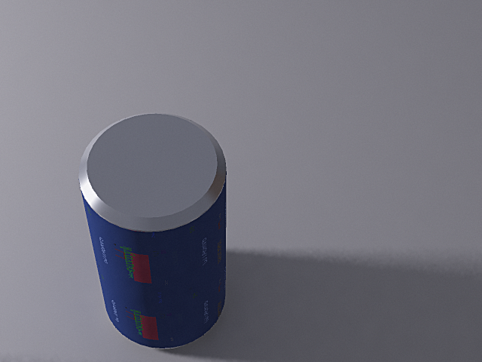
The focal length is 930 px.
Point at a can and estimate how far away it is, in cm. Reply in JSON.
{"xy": [157, 226], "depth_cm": 39.6}
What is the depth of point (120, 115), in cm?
58.7
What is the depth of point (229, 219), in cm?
54.1
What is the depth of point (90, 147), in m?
0.418
